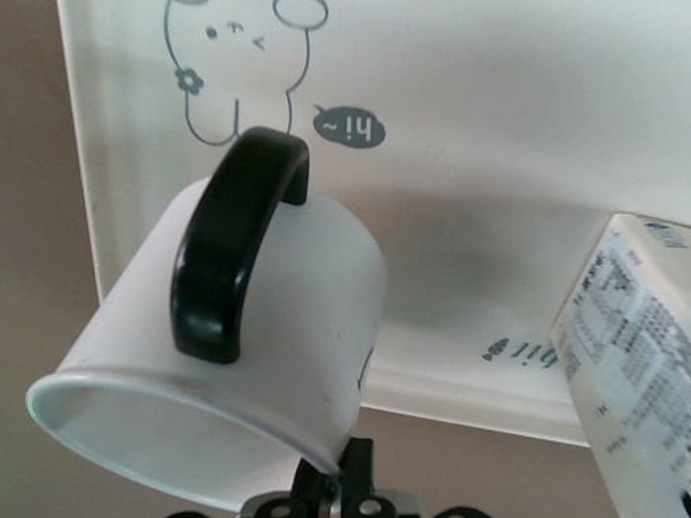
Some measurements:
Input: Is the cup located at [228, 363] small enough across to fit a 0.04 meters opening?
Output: no
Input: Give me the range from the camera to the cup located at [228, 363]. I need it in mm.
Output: The distance from the camera to the cup located at [228, 363] is 123 millimeters.
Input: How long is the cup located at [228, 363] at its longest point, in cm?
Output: The longest side of the cup located at [228, 363] is approximately 11.5 centimeters.
